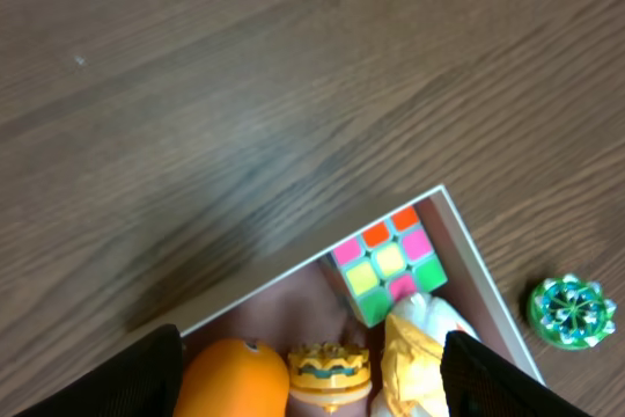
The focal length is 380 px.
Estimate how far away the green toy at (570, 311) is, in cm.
26.5
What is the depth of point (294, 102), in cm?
26.5
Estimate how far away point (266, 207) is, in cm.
25.8
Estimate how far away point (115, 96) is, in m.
0.24
